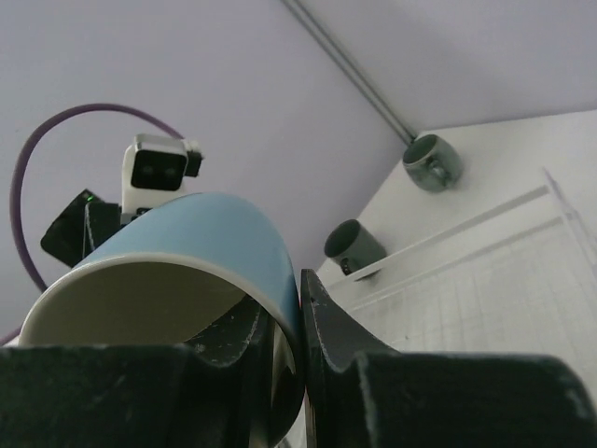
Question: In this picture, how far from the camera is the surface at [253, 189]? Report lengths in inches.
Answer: About 33.1 in.

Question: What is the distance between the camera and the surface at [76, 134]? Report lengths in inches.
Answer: About 27.4 in.

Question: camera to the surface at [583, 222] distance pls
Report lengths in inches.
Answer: About 18.0 in.

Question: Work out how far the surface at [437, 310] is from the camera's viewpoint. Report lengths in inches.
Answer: About 21.2 in.

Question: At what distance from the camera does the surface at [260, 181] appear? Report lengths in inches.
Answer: About 33.3 in.

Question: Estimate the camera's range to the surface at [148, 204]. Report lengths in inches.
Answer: About 12.1 in.

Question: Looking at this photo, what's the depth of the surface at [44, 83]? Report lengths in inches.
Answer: About 26.1 in.

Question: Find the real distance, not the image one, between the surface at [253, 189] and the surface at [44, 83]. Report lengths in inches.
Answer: About 17.4 in.

